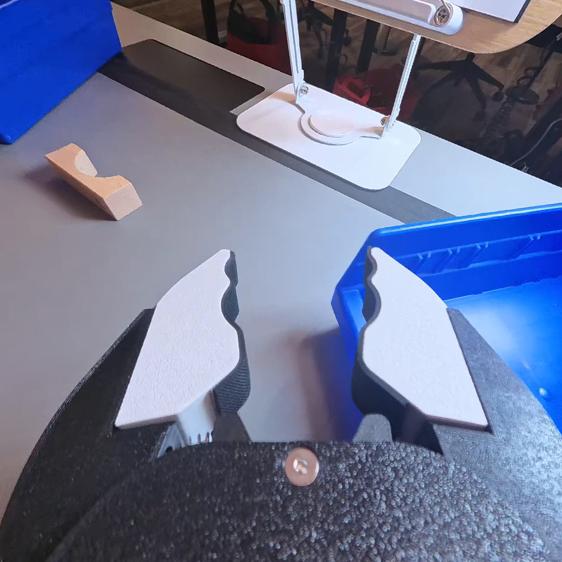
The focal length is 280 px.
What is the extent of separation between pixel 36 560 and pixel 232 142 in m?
0.381

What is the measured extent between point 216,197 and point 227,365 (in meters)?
0.266

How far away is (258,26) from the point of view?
5.683 ft

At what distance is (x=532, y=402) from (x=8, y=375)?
0.291 m

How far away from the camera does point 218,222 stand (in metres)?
0.291

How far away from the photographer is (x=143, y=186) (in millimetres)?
313

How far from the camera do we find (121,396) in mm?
69

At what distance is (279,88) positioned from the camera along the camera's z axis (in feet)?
1.425

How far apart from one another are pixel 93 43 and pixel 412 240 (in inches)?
20.60

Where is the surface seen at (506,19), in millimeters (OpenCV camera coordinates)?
(166, -192, 186)

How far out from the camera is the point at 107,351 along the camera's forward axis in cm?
22.0

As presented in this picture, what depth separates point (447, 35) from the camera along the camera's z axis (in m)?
0.211

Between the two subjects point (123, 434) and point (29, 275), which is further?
point (29, 275)

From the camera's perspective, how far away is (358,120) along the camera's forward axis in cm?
38.4

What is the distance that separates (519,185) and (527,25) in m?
0.209

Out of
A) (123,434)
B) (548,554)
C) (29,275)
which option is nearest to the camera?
(548,554)

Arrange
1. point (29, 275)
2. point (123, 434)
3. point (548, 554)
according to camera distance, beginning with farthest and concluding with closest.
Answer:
point (29, 275) > point (123, 434) > point (548, 554)

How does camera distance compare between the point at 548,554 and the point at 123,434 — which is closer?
the point at 548,554

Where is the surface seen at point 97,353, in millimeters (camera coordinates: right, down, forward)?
(-134, 52, 223)

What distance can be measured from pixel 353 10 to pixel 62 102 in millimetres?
384

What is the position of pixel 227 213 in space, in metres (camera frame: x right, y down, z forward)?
(-0.054, -0.072, 0.298)

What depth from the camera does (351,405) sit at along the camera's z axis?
20.7 centimetres
